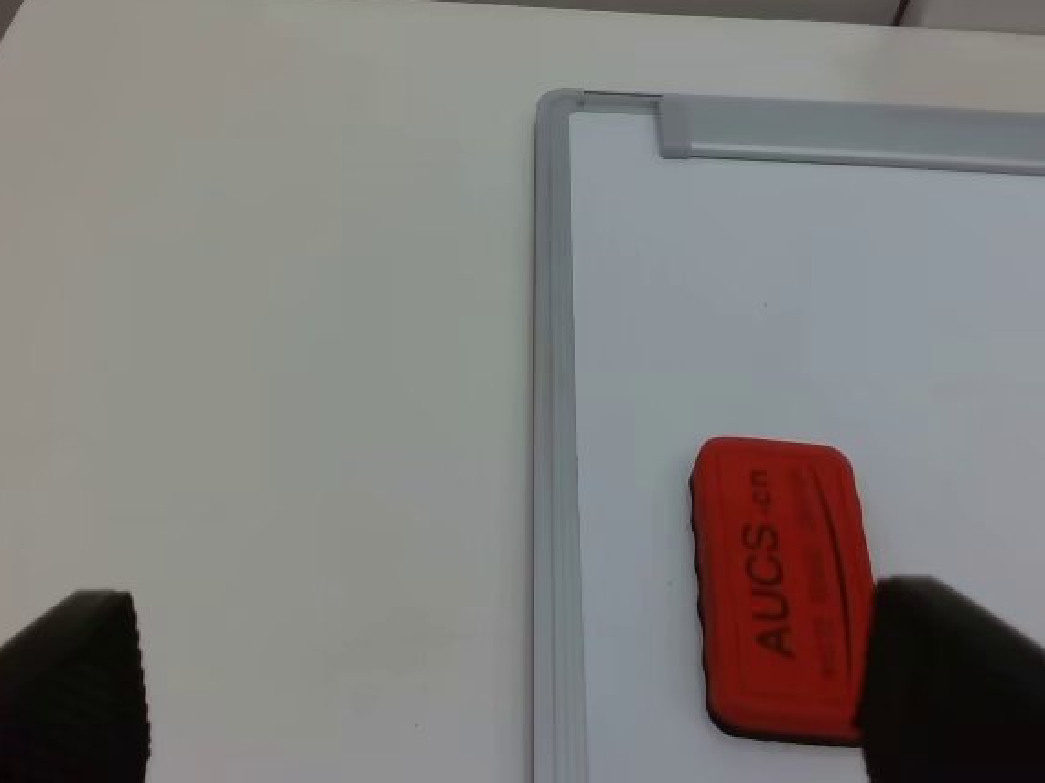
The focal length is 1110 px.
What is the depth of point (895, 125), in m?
0.576
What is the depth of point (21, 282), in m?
0.495
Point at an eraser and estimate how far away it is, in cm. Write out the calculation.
Pixel: (780, 586)
Edge pixels: (776, 442), (791, 742)
Size in pixels = sqrt((791 - 776)^2 + (742 - 442)^2) = 300 px
True size ≈ 11.0 cm
Distance from the camera = focal length * true size / size in pixels = 1110 * 11.0 / 300 = 40.7 cm
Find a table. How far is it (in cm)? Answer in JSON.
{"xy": [240, 310], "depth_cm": 48.8}
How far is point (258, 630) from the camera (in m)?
0.391
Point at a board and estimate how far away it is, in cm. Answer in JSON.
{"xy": [734, 310], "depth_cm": 49.6}
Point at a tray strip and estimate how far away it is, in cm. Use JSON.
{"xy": [844, 130], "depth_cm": 57.3}
